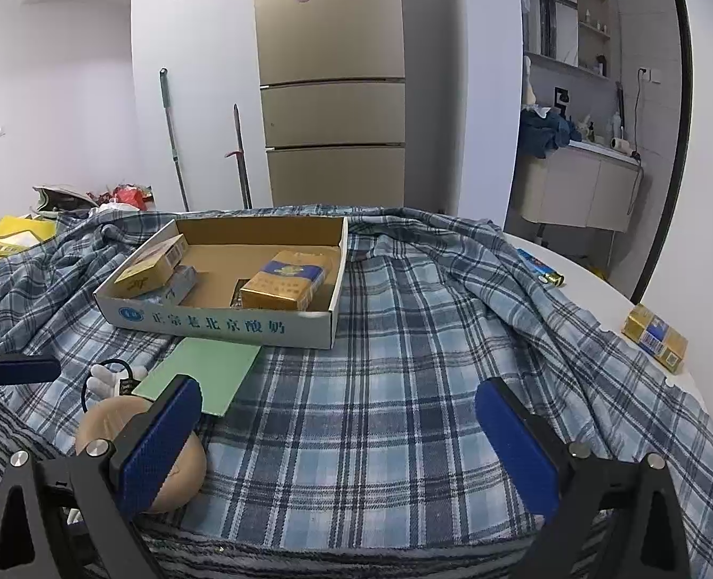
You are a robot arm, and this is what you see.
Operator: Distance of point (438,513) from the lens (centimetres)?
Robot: 14.9 centimetres or so.
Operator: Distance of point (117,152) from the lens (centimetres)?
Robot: 246.3 centimetres or so.
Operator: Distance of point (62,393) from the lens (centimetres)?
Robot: 18.9 centimetres or so.
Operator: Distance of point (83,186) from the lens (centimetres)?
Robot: 215.7 centimetres or so.
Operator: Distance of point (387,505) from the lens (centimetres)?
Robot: 15.6 centimetres or so.
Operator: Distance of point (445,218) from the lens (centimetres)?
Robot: 38.3 centimetres or so.
